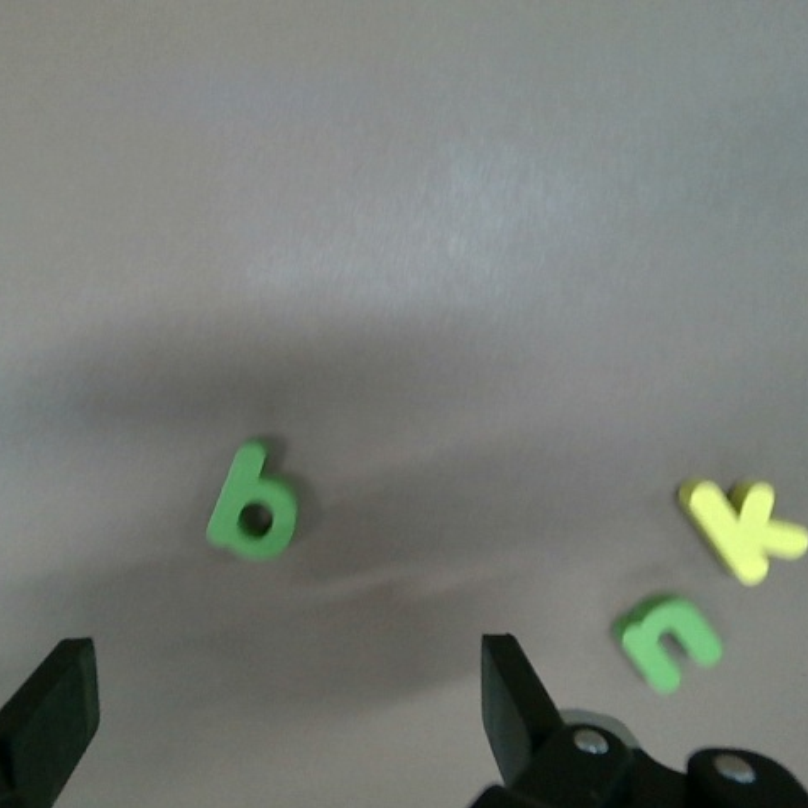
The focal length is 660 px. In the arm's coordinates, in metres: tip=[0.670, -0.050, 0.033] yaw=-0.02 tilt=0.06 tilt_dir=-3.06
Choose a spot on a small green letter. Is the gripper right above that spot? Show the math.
Small green letter: at (252, 523)
Where the gripper would land: (303, 589)
Error right in the picture ≈ -0.015 m
Error up in the picture ≈ 0.021 m
Picture right, in the arm's axes = (cos(yaw), sin(yaw)) = (cos(-0.02), sin(-0.02)) = (1.000, -0.020)
Picture up, in the arm's axes = (-sin(yaw), cos(yaw)) = (0.020, 1.000)
Move = error right × picture right + error up × picture up = -0.015 × (1.000, -0.020) + 0.021 × (0.020, 1.000) = (-0.015, 0.021) m
Target = tip + move = (0.670, -0.050) + (-0.015, 0.021) = (0.655, -0.029) m
Distance to move = √((-0.015)² + 0.021²) = 0.026 m
Lined up (within 0.02 m)? 0.026 ≥ 0.02, so no
